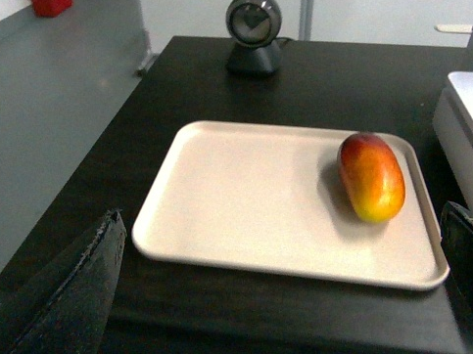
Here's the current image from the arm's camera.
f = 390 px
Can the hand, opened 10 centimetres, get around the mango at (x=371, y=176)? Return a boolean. true
